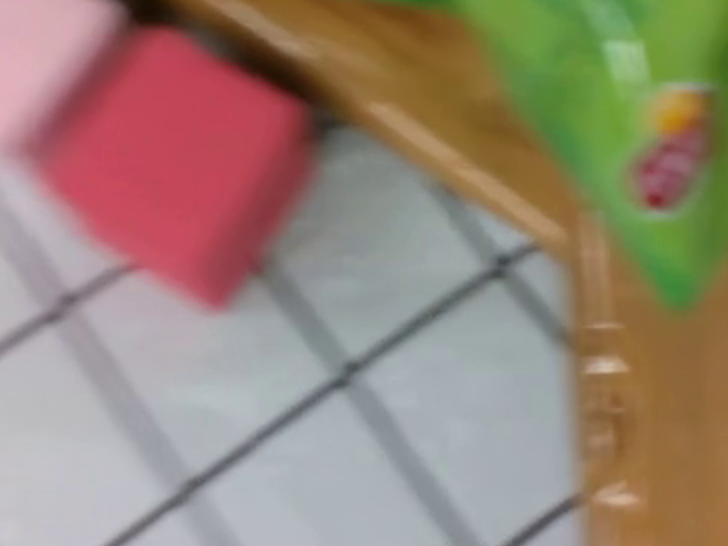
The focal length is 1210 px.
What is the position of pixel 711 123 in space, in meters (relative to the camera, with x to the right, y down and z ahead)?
(0.047, -0.020, 0.168)

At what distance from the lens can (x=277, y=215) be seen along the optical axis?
25.4 cm

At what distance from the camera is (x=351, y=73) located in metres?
0.258

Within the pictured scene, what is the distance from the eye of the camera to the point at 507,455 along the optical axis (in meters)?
0.251

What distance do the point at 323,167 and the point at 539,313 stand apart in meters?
0.057

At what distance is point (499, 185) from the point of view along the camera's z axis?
25.5 cm

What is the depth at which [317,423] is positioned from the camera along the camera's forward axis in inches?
9.93

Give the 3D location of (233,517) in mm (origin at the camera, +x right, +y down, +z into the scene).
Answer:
(-27, 50, 247)

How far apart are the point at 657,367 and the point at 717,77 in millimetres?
79

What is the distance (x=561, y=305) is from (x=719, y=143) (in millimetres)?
92

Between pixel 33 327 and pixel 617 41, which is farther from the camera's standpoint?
pixel 33 327

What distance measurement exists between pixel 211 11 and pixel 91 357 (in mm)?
79

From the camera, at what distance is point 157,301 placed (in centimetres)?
25.9

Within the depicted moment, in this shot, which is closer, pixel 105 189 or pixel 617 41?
pixel 617 41

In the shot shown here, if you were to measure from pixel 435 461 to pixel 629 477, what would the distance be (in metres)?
0.042

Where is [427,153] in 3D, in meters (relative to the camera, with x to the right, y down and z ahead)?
(0.013, -0.026, 0.259)

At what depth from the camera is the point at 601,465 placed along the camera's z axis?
0.229m

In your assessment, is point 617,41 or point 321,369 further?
point 321,369

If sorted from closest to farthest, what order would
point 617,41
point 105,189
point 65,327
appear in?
point 617,41 < point 105,189 < point 65,327

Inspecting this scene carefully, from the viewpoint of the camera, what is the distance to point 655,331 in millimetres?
231

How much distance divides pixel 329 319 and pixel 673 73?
0.369ft

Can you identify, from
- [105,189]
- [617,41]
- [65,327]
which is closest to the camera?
[617,41]

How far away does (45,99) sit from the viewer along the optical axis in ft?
0.771
